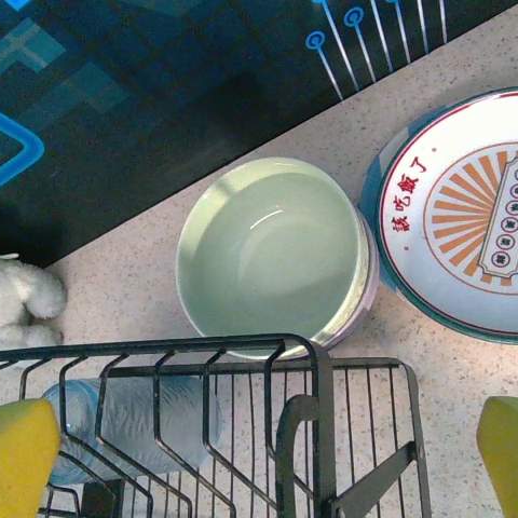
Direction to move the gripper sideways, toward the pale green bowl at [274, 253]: right.
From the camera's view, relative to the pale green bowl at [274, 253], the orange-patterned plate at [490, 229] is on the right.
